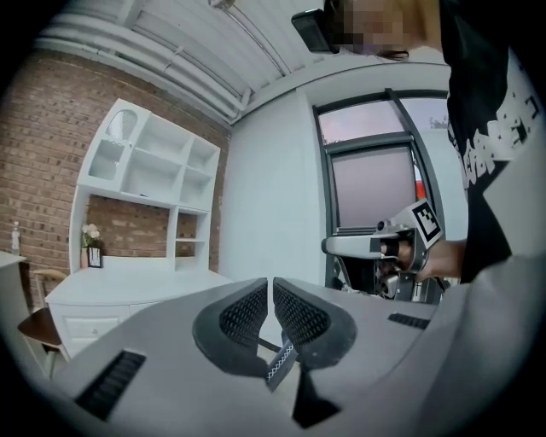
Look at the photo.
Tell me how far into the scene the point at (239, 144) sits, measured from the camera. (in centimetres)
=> 150.7 centimetres
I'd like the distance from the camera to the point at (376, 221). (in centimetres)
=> 90.8 centimetres
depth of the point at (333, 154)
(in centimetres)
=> 111.4 centimetres
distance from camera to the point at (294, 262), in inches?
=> 35.4 inches
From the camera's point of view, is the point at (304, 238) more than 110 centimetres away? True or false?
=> false
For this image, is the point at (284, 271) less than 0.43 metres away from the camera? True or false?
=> false
